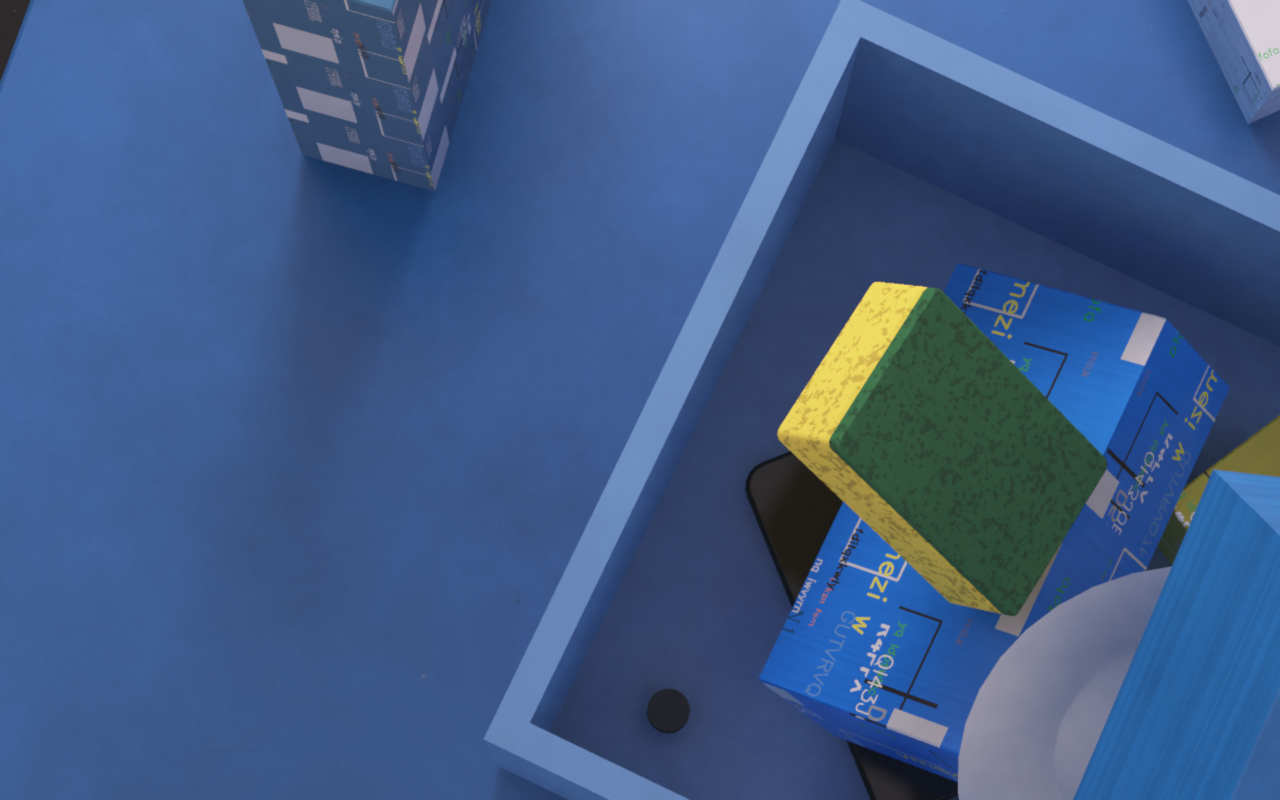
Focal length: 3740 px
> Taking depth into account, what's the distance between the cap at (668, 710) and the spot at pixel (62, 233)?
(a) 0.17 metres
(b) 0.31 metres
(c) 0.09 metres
b
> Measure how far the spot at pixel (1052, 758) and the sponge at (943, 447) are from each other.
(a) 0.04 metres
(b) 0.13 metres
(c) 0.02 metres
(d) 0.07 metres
b
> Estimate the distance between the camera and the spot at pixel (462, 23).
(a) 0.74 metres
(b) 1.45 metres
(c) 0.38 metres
b
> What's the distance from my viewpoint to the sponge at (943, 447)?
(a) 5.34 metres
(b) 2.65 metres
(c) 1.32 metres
c
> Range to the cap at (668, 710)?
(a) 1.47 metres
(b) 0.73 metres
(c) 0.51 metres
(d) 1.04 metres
a
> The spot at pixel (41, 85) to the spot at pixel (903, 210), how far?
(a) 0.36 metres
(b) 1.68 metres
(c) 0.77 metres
a
